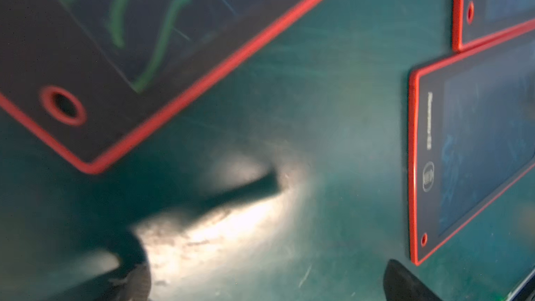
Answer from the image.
Query: To center the gripper on the straight tablet at (482, 95), go left or right?
Result: right
Query: Checking: how far is the straight tablet at (482, 95) from my camera right now?
Result: 180 millimeters
Query: What's the vertical misalignment between the gripper heading and the straight tablet at (482, 95), seen in the wrist cam?
Result: up 28 millimeters
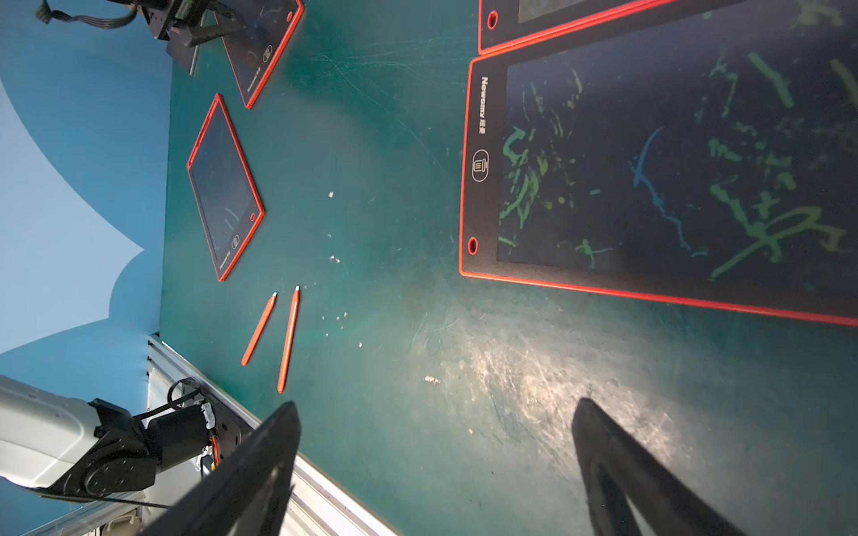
Query: To center the gripper on the tablet at (659, 166), go left or right?
Result: right
Query: Checking: how far is the tablet at (659, 166) from my camera right now?
Result: 157 millimeters
Query: What's the vertical misalignment between the gripper heading and the tablet at (659, 166), seen in the wrist cam?
Result: up 55 millimeters
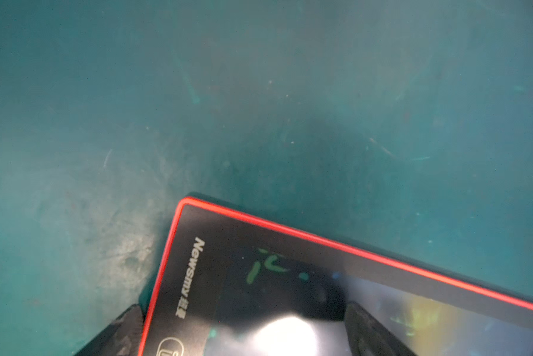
Query: Checking: how far is the tablet at (261, 288) from my camera right now?
Result: 90 millimeters
Query: What's the vertical misalignment between the gripper heading and the tablet at (261, 288), seen in the wrist cam?
Result: up 11 millimeters
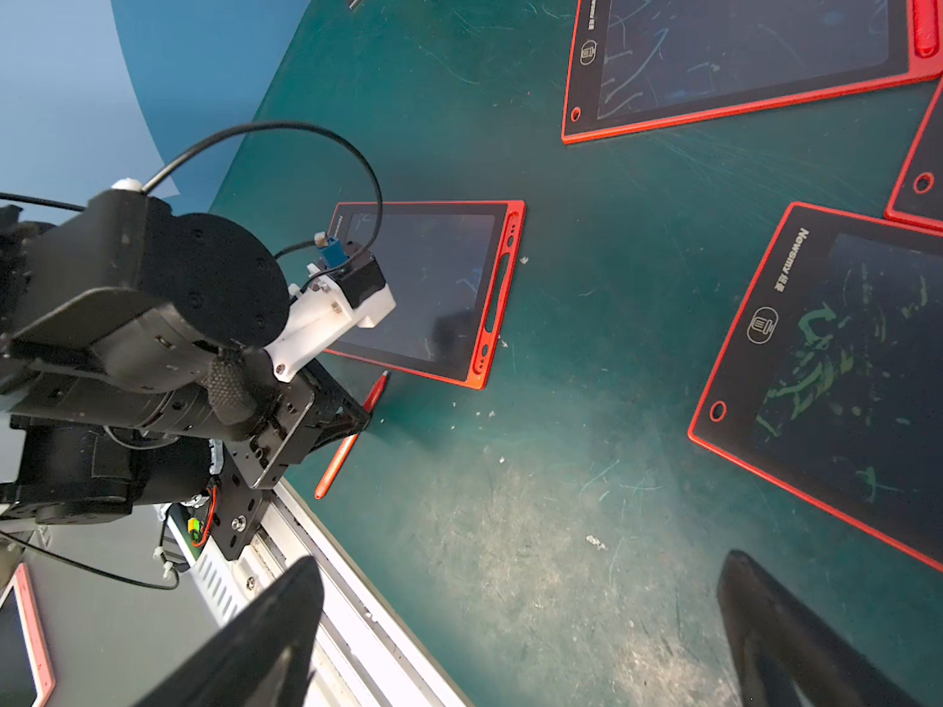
Query: Checking: how far is the stylus at (376, 390) from my camera right now?
Result: 359 millimeters
